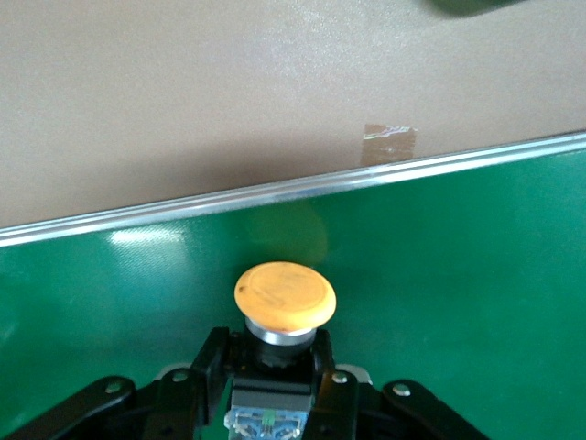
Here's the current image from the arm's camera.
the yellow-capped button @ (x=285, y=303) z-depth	5 in
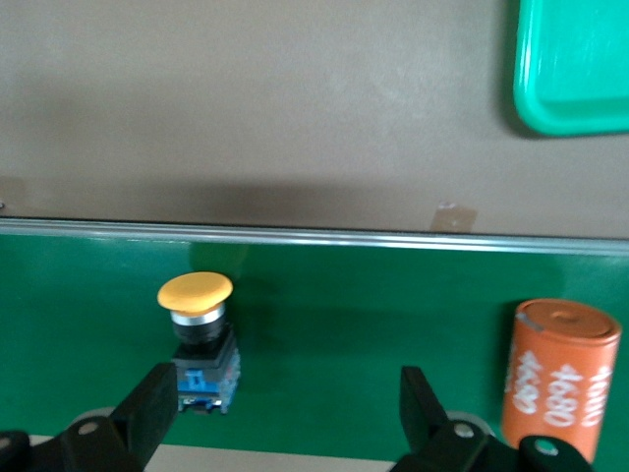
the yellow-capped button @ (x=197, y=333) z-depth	8 in
